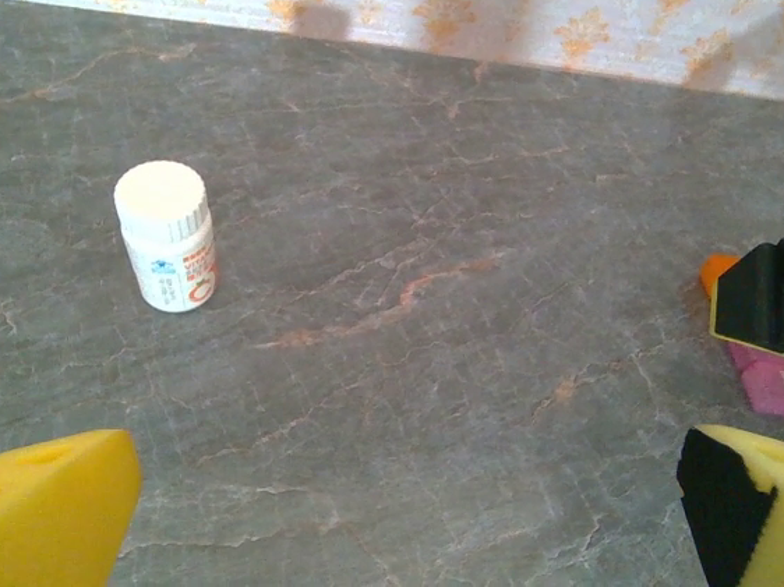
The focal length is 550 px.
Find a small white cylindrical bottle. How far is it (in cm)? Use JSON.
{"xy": [159, 195], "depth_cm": 26.1}
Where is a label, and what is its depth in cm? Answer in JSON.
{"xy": [177, 283], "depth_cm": 29.2}
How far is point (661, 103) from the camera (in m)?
0.561
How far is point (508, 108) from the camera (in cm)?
50.2
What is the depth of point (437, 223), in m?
0.399
